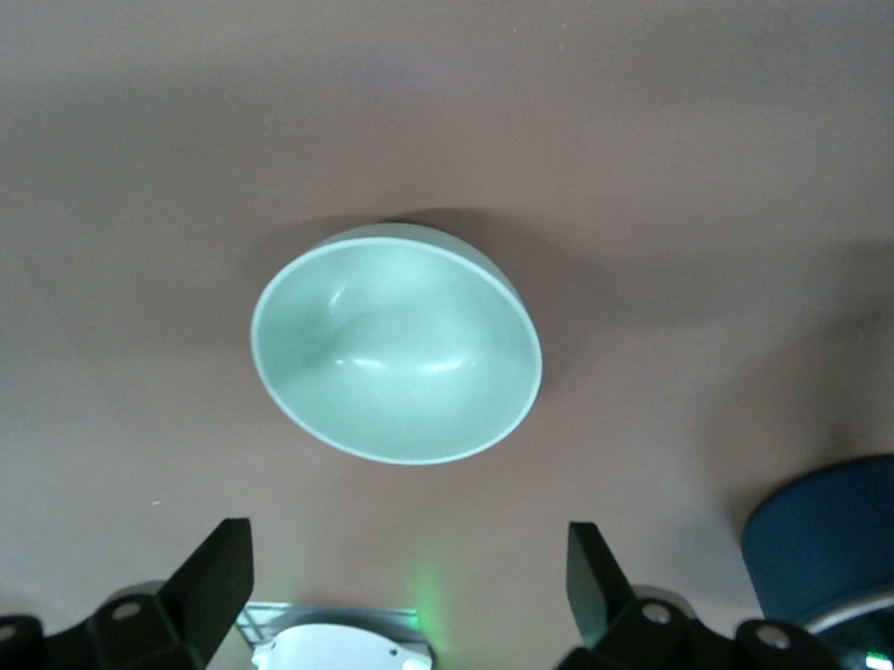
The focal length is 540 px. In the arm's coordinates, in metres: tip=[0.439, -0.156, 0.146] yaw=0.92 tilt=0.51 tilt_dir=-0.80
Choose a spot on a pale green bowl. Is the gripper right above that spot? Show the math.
Pale green bowl: pixel (396, 348)
Where the gripper would land: (447, 294)
Offset right in the image ≈ -0.029 m
Offset up in the image ≈ -0.036 m
Image right, in the arm's axes = (cos(yaw), sin(yaw)) = (cos(0.92), sin(0.92)) = (0.606, 0.796)
Image up, in the arm's axes = (-sin(yaw), cos(yaw)) = (-0.796, 0.606)
Move = offset right · image right + offset up · image up = -0.029 · (0.606, 0.796) + (-0.036) · (-0.796, 0.606) = (0.011, -0.045) m
New position = tip + move = (0.439, -0.156) + (0.011, -0.045) = (0.450, -0.201) m
Length of the move = √(0.011² + (-0.045)²) = 0.046 m
Lined up (within 0.02 m)? 0.046 ≥ 0.02, so no
